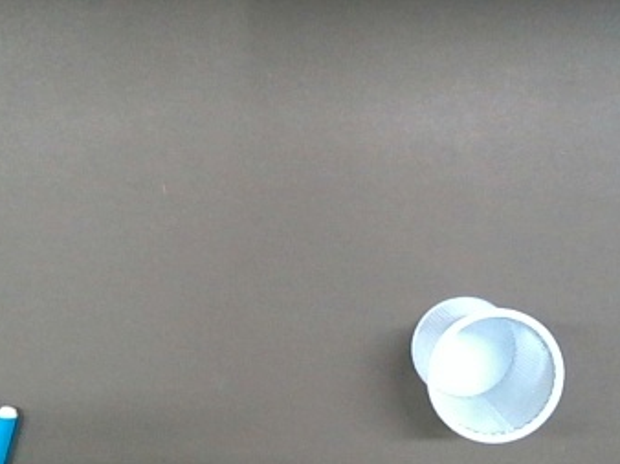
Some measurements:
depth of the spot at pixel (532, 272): 559 millimetres.
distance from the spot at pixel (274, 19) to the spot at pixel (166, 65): 90 millimetres.
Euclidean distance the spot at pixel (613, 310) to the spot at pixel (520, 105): 178 millimetres.
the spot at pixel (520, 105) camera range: 557 millimetres.
